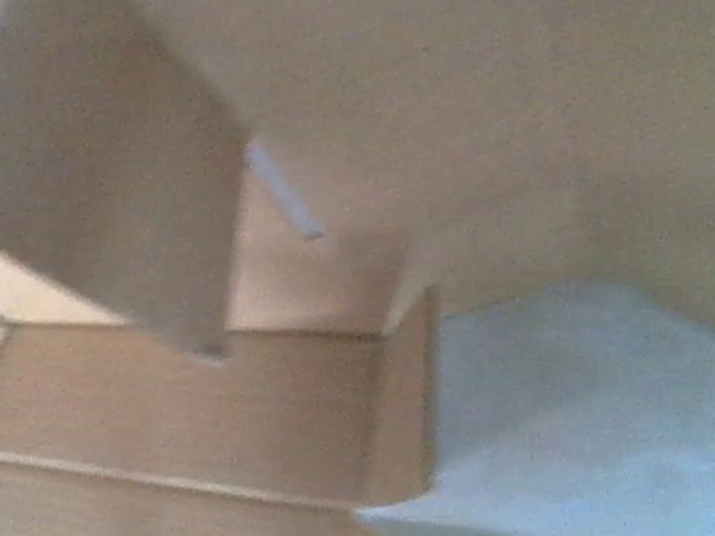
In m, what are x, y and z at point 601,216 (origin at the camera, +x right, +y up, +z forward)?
(0.051, 0.011, 0.175)

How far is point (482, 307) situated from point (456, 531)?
59 mm

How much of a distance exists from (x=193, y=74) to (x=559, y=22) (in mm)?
56

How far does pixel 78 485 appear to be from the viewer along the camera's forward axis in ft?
0.765

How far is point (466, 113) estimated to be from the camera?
139 millimetres

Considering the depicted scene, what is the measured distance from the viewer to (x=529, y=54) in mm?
127

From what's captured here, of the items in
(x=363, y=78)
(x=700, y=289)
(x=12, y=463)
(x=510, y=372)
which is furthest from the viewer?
(x=12, y=463)

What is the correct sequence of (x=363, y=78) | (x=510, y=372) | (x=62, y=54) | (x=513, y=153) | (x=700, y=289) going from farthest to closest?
(x=510, y=372)
(x=700, y=289)
(x=513, y=153)
(x=363, y=78)
(x=62, y=54)

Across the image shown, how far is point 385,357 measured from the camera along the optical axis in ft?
0.714

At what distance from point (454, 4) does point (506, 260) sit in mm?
88

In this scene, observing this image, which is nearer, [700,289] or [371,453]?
[700,289]

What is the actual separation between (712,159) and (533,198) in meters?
0.036

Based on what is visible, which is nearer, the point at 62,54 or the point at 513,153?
the point at 62,54

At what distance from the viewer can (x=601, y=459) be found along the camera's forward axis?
19.1 centimetres

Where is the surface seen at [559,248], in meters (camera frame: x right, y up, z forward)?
(0.046, 0.004, 0.190)

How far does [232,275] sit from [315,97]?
0.109 ft

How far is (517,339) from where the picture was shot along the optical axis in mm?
209

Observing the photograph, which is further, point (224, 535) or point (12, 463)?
point (12, 463)

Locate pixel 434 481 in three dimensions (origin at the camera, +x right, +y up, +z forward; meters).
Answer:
(0.019, -0.054, 0.199)

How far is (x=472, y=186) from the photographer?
162mm

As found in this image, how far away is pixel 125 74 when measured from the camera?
109 millimetres

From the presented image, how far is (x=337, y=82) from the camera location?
13.0 cm

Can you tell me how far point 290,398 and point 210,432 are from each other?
0.027 metres
